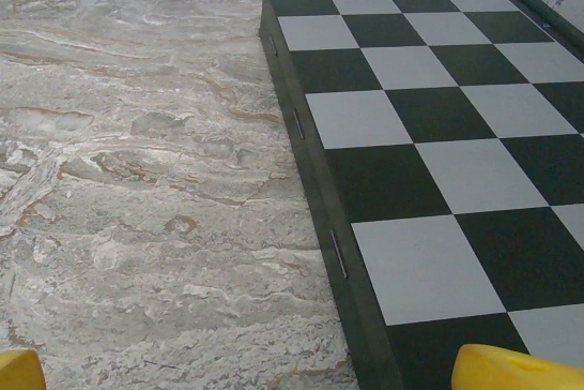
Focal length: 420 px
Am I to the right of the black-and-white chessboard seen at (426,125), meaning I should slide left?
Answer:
Nope
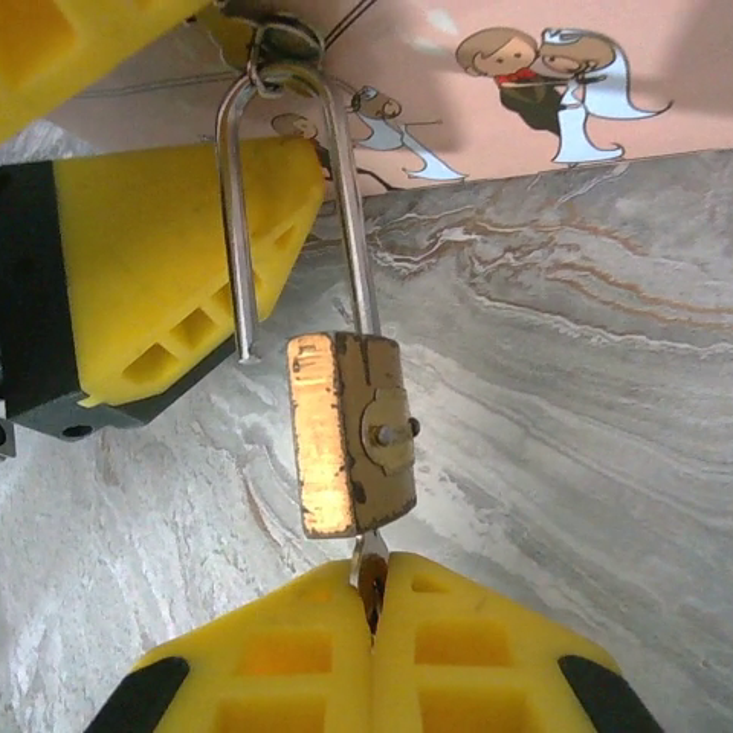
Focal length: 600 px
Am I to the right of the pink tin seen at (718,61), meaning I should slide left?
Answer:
Nope
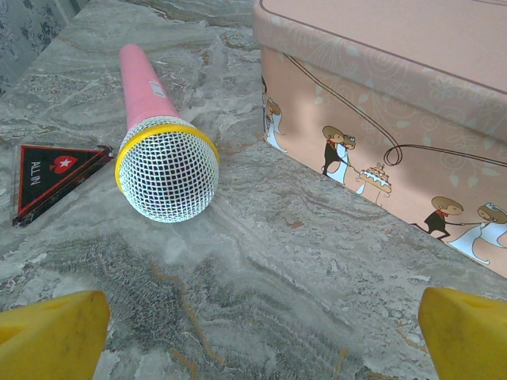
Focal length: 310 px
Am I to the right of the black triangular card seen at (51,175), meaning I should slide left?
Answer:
Yep
